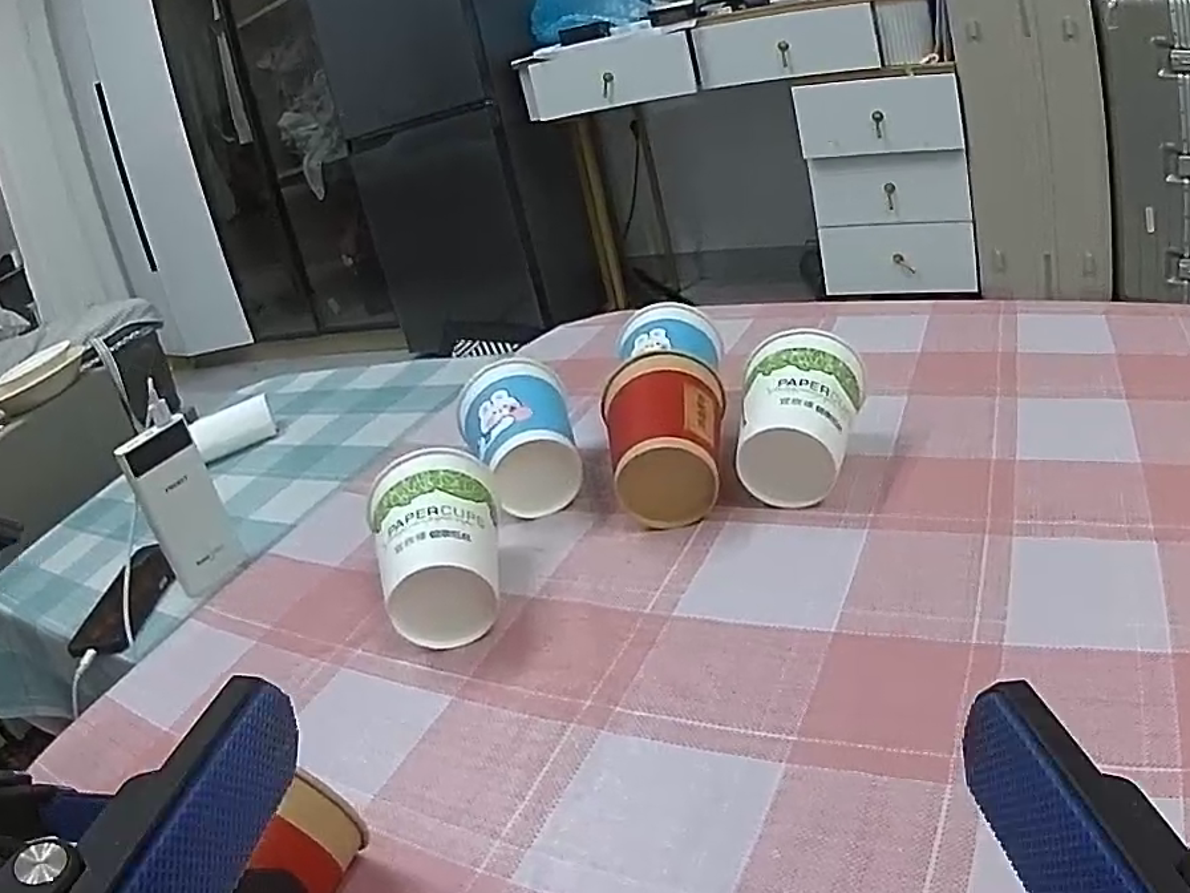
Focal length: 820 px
1. Considering the gripper fingers open to 10 centimeters, is the red paper cup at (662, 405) too wide to fit between them? (Y/N)
N
2. Imagine someone sliding the red paper cup over to the black phone. Right or left, in the image?
left
3. The black phone won't move. To reach it, does the red paper cup go up or down in the image?
down
